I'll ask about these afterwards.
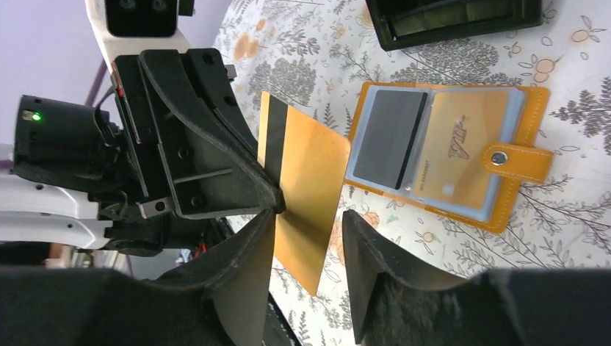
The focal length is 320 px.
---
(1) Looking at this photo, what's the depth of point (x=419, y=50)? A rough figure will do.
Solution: About 288 millimetres
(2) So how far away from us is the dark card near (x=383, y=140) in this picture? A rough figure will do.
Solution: About 289 millimetres
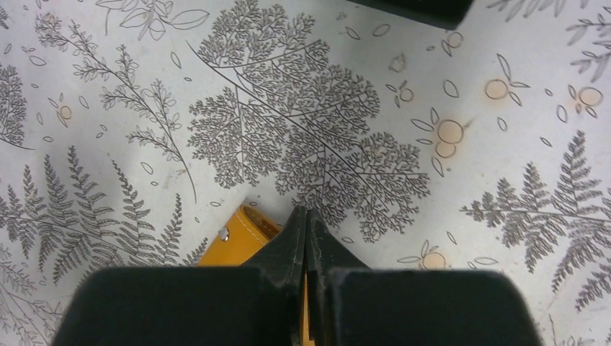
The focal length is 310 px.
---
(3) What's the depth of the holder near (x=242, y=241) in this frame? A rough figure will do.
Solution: About 148 millimetres
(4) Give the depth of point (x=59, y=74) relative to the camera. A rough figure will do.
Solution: About 171 millimetres
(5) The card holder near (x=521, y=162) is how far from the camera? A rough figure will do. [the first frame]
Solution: About 200 millimetres
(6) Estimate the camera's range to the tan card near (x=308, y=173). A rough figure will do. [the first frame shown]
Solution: About 129 millimetres
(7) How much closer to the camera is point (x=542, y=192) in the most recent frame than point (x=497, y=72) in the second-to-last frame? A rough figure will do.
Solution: 107 millimetres
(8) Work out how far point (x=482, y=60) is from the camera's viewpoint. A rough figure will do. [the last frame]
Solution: About 126 millimetres
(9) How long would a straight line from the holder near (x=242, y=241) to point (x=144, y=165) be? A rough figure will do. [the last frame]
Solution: About 72 millimetres
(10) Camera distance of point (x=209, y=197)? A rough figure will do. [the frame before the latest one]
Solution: About 188 millimetres
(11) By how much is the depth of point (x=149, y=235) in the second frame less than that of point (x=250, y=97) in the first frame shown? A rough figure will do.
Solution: 314 millimetres
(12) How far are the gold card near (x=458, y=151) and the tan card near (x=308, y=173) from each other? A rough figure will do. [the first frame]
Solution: About 157 millimetres
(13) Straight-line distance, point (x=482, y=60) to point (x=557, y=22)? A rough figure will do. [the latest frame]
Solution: About 29 millimetres
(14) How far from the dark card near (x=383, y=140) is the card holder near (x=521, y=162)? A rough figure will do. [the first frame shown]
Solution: About 113 millimetres
